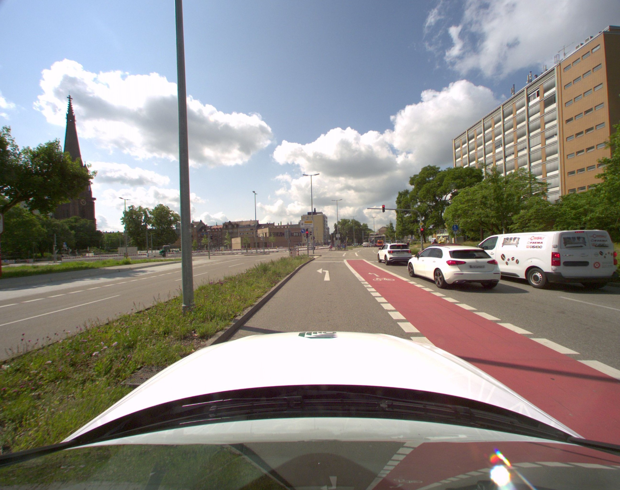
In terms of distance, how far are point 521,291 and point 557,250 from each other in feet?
5.43

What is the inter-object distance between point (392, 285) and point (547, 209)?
70.4 ft

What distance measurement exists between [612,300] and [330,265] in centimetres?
1213

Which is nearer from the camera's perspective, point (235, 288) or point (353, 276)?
point (235, 288)

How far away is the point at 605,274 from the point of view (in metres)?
6.93

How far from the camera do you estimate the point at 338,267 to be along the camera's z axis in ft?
50.0

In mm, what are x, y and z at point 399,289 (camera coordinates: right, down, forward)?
(2787, 1493, 7624)

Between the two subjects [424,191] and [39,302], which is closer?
[39,302]

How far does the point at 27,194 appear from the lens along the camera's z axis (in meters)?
17.2

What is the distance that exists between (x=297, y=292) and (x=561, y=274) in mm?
7998

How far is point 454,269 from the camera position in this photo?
24.2 ft

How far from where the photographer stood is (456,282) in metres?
7.33

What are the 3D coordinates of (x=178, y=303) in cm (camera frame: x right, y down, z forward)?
(-285, 124, 486)

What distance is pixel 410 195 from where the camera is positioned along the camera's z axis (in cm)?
5872

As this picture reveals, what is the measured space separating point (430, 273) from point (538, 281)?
319 centimetres

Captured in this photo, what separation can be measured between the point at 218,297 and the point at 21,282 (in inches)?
534

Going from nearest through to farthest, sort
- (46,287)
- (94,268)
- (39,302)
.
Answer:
(39,302) → (46,287) → (94,268)

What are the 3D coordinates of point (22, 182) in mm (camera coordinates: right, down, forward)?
(-20144, -4148, 16004)

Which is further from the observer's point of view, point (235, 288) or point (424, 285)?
point (424, 285)

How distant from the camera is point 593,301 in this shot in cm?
581

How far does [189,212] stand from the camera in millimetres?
4828

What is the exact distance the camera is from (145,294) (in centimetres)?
785

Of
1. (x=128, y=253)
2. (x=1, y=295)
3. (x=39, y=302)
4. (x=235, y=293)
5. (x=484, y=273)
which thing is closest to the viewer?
(x=235, y=293)
